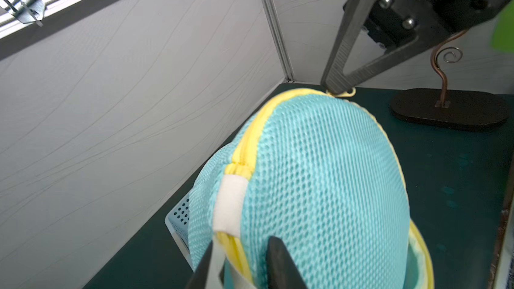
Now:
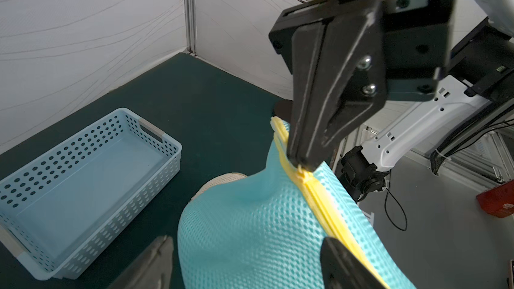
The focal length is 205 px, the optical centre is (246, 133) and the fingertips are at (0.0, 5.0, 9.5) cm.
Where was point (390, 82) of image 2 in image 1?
[446, 12]
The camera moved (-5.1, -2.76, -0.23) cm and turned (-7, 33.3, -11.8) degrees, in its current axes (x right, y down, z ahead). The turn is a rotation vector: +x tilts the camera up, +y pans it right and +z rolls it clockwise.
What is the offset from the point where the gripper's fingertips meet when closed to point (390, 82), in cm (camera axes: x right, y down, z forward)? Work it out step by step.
In image 1: (446, 12)
Lens distortion: small
Corrected for the turn = (446, 12) rotated by (7, -33.3, 11.8) degrees = (307, 42)
Parallax in x = 307 - 390 = -83 px
Pixels from centre = 307 - 246 = 61 px
Depth = (focal length * move right - pixels from centre * move ahead) / parallax = (205 * (-5.1) - 61 * (-0.23)) / (-83) = (-1045.5 - (-14.03)) / (-83) = -1031.47 / (-83) = 12.4 cm
Right of the camera ~ 8.7 cm
Down from the camera ~ -2.9 cm
From the fingertips = (right, down, depth) - fingertips = (8.7, -2.9, 12.4) - (0.0, 5.0, 9.5) = (8.7, -7.9, 2.9) cm
Would the fingertips close on that exact spot? no
